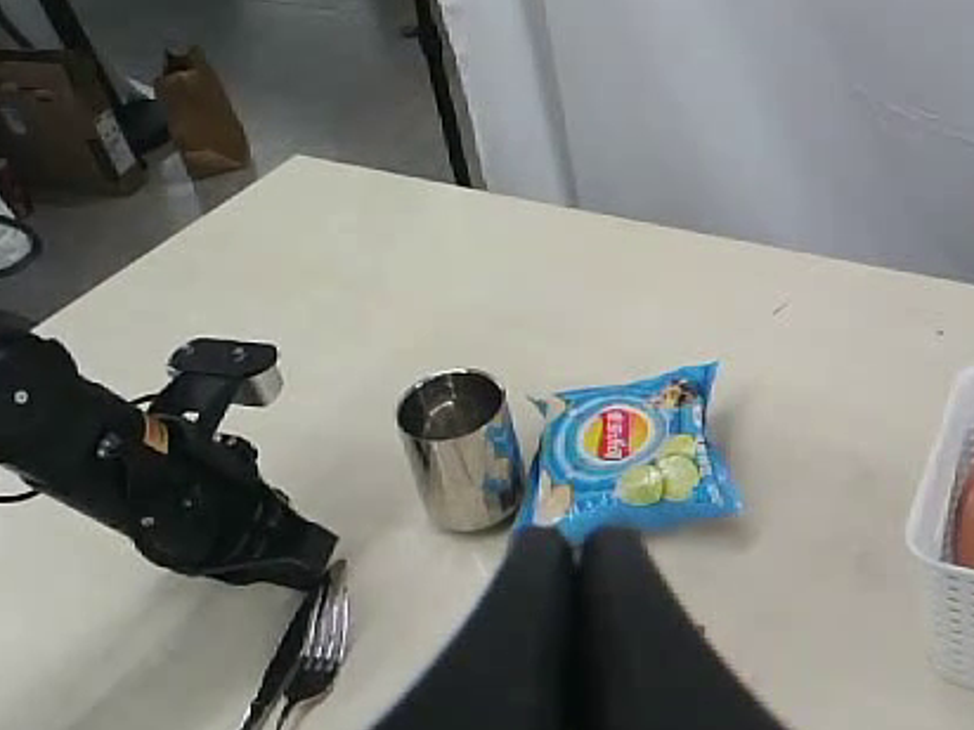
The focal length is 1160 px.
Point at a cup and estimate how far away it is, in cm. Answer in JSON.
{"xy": [455, 412], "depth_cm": 70.9}
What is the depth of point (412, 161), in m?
2.70
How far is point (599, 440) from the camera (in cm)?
69.5
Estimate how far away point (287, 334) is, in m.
0.93
